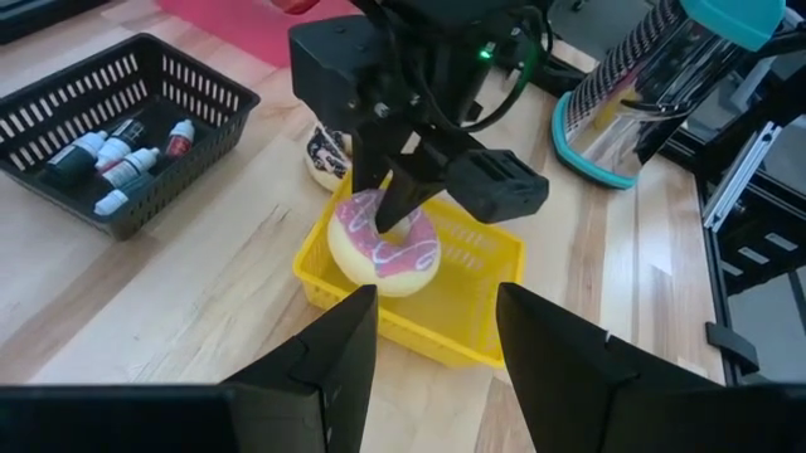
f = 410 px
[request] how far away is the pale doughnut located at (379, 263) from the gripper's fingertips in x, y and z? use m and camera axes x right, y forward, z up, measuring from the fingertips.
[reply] (-0.027, 0.148, -0.002)
